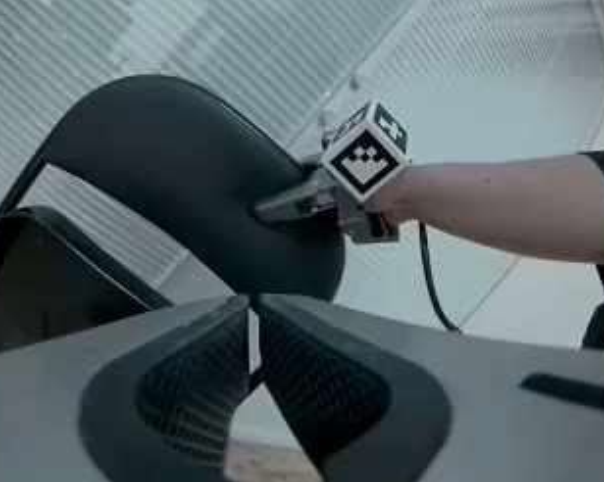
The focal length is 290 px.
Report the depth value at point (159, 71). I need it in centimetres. ~45.9 centimetres.
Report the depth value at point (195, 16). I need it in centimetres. ~42.3 centimetres.
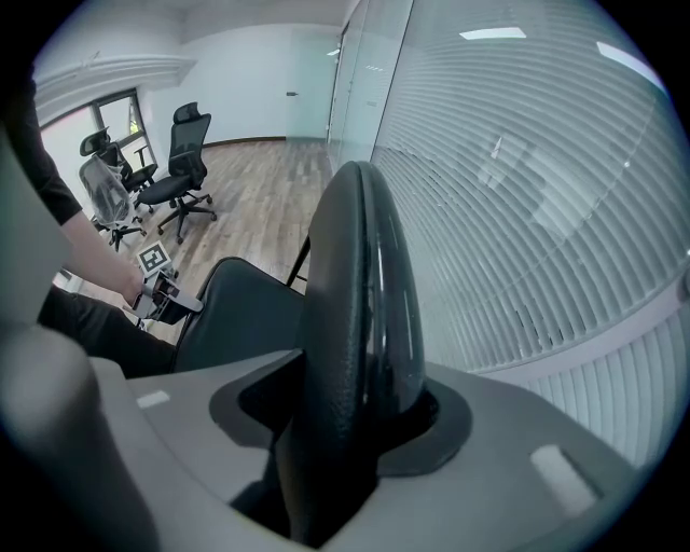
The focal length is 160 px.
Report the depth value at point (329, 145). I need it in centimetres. ~259.3 centimetres.
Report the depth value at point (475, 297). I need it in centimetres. ~33.5 centimetres.
